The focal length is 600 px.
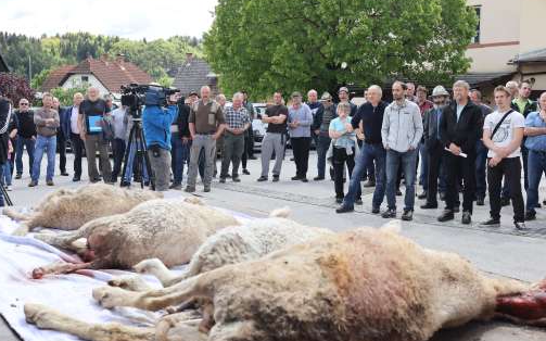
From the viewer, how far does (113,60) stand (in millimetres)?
77967

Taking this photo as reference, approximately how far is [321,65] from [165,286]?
21.3 meters

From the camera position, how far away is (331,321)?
2.41 metres

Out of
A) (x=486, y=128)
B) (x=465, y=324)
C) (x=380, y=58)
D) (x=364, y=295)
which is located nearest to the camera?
(x=364, y=295)

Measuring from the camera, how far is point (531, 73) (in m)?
26.7

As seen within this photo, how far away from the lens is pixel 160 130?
10060 millimetres

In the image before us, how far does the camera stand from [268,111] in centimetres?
1346

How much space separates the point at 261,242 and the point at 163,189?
6930 mm

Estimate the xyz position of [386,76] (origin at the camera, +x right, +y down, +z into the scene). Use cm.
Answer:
(474, -391, 2498)

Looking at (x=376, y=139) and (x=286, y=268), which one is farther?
(x=376, y=139)

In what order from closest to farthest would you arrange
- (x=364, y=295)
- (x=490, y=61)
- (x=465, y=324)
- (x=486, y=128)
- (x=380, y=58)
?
(x=364, y=295) < (x=465, y=324) < (x=486, y=128) < (x=380, y=58) < (x=490, y=61)

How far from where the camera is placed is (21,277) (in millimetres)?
3901

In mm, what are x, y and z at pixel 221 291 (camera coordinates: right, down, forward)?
(-217, 514, 2545)

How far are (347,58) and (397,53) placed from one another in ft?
7.86

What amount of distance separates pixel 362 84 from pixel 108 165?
14201 millimetres

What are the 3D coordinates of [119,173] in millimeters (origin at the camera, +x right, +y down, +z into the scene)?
(-3226, 57, 12607)

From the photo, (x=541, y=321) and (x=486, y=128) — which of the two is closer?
(x=541, y=321)

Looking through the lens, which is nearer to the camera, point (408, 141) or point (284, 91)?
point (408, 141)

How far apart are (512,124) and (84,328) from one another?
21.6ft

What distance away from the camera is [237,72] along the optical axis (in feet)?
83.8

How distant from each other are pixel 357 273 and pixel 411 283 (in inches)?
12.9

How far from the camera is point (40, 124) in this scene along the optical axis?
40.1 ft

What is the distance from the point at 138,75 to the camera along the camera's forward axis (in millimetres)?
75195
